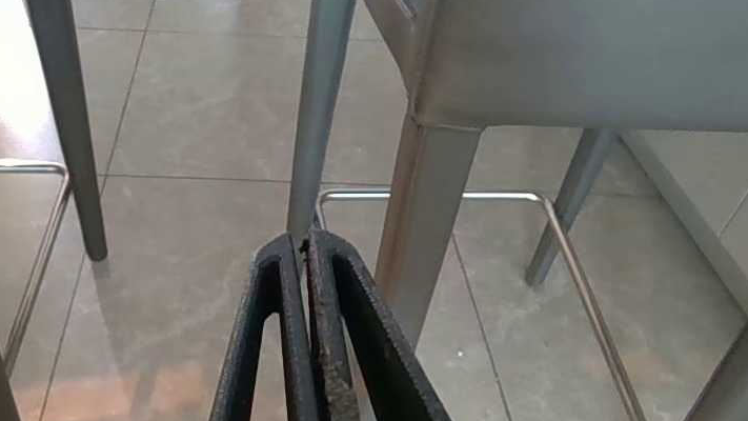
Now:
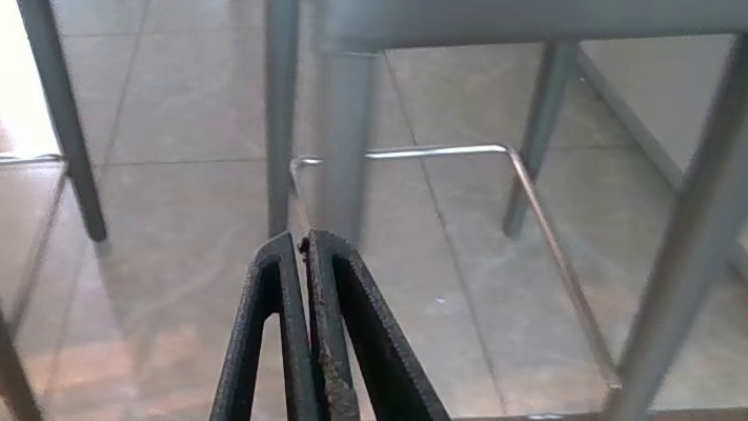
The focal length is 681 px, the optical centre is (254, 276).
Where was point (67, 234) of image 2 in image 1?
[63, 250]
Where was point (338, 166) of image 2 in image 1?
[415, 245]
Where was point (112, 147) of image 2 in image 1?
[113, 155]
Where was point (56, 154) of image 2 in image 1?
[59, 165]
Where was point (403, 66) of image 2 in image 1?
hidden
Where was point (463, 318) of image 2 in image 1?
[484, 375]
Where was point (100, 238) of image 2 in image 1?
[99, 257]
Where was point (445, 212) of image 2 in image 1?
[465, 254]
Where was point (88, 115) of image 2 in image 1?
[89, 117]
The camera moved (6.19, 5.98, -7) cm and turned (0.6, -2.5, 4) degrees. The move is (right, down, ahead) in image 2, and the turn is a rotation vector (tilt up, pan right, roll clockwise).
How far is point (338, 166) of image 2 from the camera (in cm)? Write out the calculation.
Same point in image 1: (415, 245)
Lens distortion: small
Corrected for the turn = (415, 245) rotated by (-0.6, 2.5, -4) degrees = (444, 240)
Shift in x = 444 − 338 = 106 px
Pixels from centre = 444 − 254 = 190 px
Depth = (focal length × move right − pixels from centre × move ahead) / shift = (681 × 6.19 − 190 × (-7)) / 106 = (4215.39 − (-1330)) / 106 = 5545.39 / 106 = 52.3 cm
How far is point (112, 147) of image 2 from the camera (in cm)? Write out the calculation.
Same point in image 1: (113, 155)
Lens distortion: small
Corrected for the turn = (113, 155) rotated by (-0.6, 2.5, -4) degrees = (136, 172)
Shift in y = 172 − 147 = 25 px
Pixels from centre = 172 − 276 = -104 px
Depth = (focal length × move down − pixels from centre × move ahead) / shift = (681 × 5.98 − (-104) × (-7)) / 25 = (4072.38 − 728) / 25 = 3344.38 / 25 = 133.8 cm
